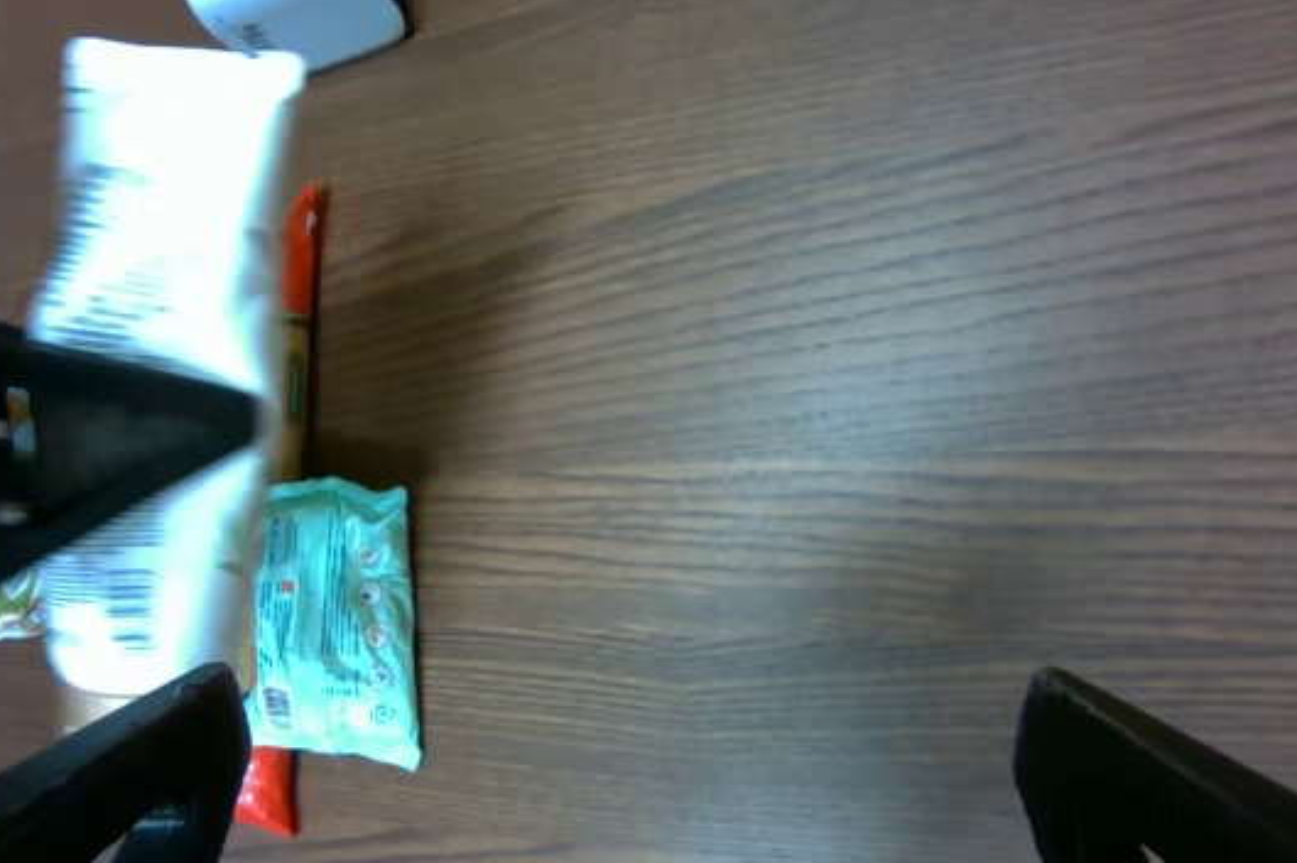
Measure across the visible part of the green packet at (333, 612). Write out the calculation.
Actual span ~ 12.7 cm
Edge pixels: (333, 479), (333, 753)
Apparent span = 753 - 479 = 274 px
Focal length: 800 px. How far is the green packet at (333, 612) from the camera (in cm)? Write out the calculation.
Depth = focal length * actual span / apparent span = 800 * 12.7 / 274 = 37.1 cm
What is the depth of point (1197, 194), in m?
0.285
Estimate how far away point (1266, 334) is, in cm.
27.7
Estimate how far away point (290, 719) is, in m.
0.358
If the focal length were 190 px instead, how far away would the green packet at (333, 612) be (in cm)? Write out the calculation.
Depth = focal length * actual span / apparent span = 190 * 12.7 / 274 = 8.8 cm
